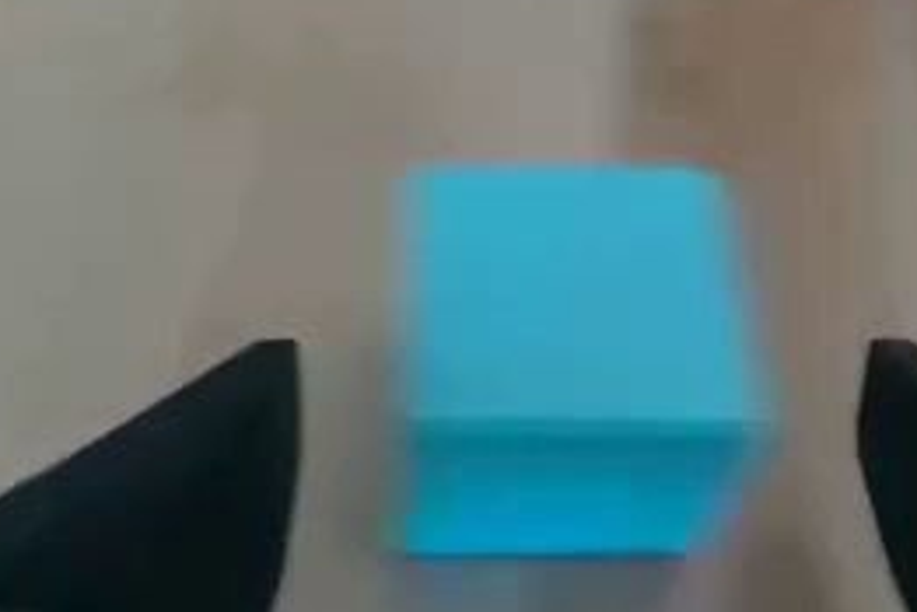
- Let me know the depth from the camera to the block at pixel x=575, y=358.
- about 3.8 inches
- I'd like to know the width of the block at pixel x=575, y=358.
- about 1.2 inches
